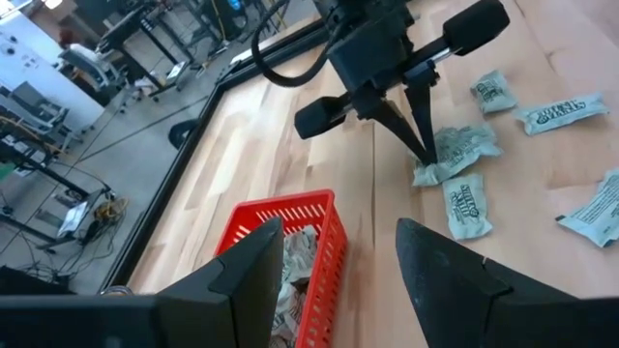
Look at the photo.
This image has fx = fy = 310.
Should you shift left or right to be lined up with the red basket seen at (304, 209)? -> left
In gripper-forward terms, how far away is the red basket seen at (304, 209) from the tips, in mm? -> roughly 154 mm
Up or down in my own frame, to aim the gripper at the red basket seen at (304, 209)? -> down
